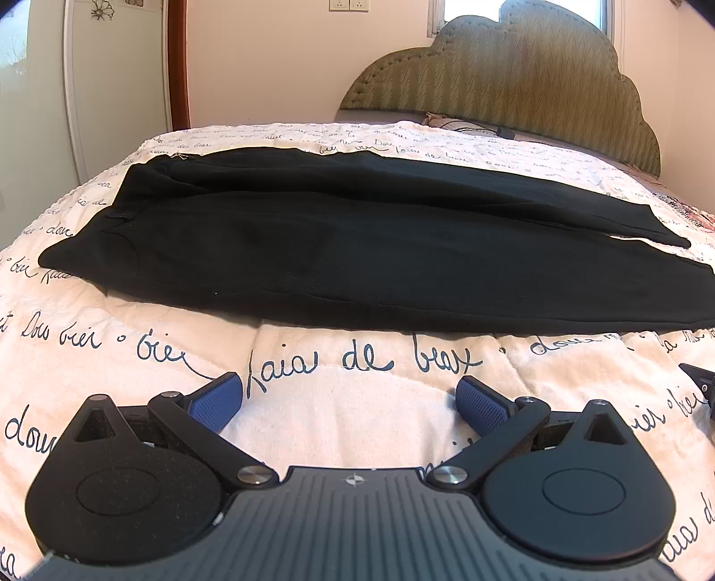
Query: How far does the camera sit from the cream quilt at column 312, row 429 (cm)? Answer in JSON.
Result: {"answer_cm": 13.4}
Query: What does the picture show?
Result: A robot gripper faces a bed with a cream cover printed with handwriting, a pair of black trousers or similar dark garment laid across it, and a scalloped headboard behind.
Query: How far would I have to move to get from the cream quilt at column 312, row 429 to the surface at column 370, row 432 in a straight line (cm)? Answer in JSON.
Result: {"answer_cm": 2.5}
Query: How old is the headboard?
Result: I can't tell its age from a photo.
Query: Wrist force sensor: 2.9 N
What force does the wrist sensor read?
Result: 2.9 N
